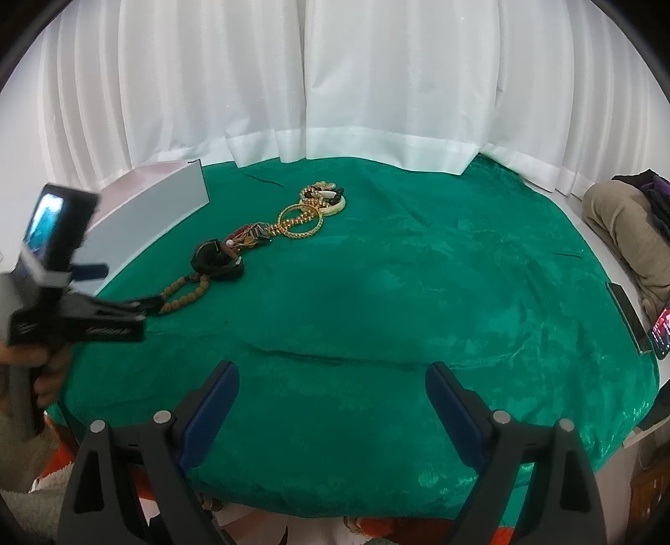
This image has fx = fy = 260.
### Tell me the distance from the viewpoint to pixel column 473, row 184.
20.0 inches

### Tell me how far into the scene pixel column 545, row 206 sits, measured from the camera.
16.9 inches

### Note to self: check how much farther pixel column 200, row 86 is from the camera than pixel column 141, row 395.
12.1 inches

